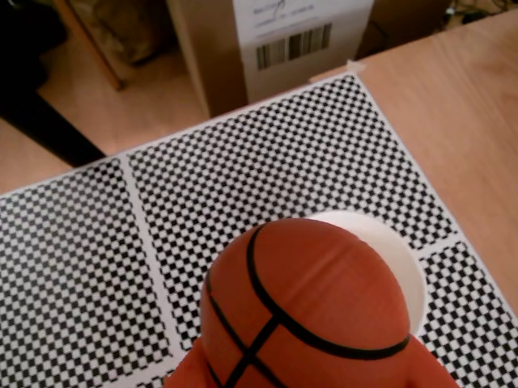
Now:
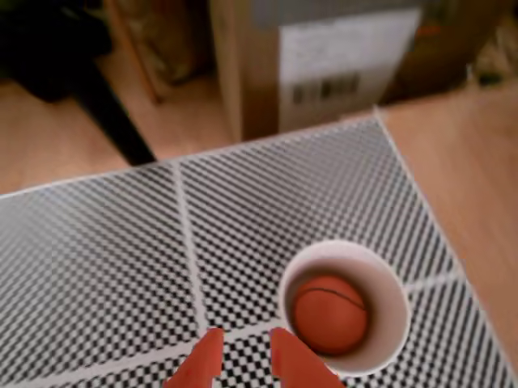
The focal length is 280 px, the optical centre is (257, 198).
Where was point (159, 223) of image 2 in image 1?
[105, 226]
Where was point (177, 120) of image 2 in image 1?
[145, 104]
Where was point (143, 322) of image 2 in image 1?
[99, 342]
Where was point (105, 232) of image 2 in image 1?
[44, 245]
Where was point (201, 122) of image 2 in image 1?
[170, 104]
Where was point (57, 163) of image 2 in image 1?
[24, 168]
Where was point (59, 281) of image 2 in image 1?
[0, 308]
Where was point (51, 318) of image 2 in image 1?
out of view
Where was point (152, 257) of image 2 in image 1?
[101, 265]
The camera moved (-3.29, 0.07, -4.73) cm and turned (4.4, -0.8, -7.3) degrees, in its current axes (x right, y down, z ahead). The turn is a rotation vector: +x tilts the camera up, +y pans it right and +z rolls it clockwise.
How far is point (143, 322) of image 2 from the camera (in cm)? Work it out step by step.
Match in image 1: (99, 342)
Lens distortion: small
Corrected for the turn = (99, 342) rotated by (-4.4, 0.8, 7.3) degrees = (79, 347)
Parallax in x = 79 - 143 = -64 px
Pixels from centre = 79 - 257 = -178 px
Depth = (focal length * move right - pixels from centre * move ahead) / parallax = (280 * (-3.29) - (-178) * (-4.73)) / (-64) = (-921.2 - 841.94) / (-64) = -1763.14 / (-64) = 27.5 cm
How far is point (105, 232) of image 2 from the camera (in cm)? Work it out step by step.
Match in image 1: (44, 245)
Lens distortion: small
Corrected for the turn = (44, 245) rotated by (-4.4, 0.8, 7.3) degrees = (42, 239)
Parallax in x = 42 - 105 = -63 px
Pixels from centre = 42 - 257 = -215 px
Depth = (focal length * move right - pixels from centre * move ahead) / parallax = (280 * (-3.29) - (-215) * (-4.73)) / (-63) = (-921.2 - 1016.95) / (-63) = -1938.15 / (-63) = 30.8 cm
